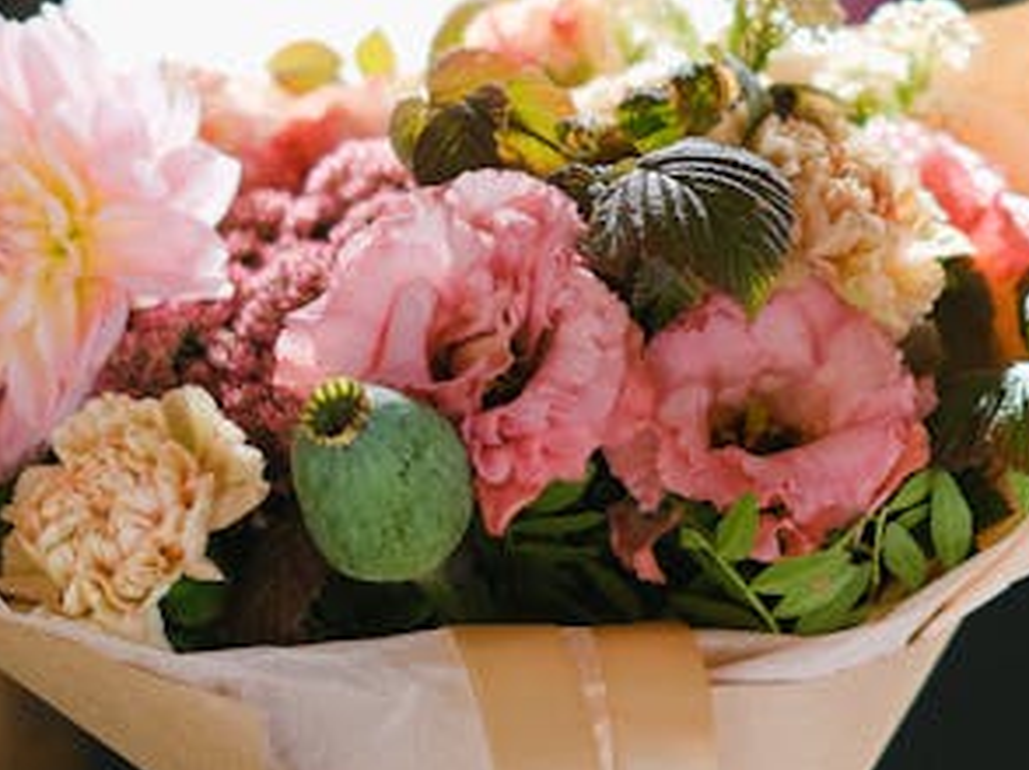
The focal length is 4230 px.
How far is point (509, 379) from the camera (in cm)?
110.3
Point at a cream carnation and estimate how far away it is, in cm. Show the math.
Location: (127, 509)
Opposite edges: (15, 603), (229, 421)
Apparent span = √((229 - 15)² + (603 - 421)²) = 281 px
Physical span ≈ 7.3 cm
Depth = focal length × physical span / apparent span = 4230 × 7.3 / 281 = 109.9 cm
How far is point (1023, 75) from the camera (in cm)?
125.2
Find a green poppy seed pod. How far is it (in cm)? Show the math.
Location: (379, 481)
Opposite edges: (327, 379), (428, 575)
Apparent span = √((428 - 327)² + (575 - 379)²) = 220 px
Physical span ≈ 5.6 cm
Depth = focal length × physical span / apparent span = 4230 × 5.6 / 220 = 107.7 cm
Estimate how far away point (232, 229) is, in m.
1.170
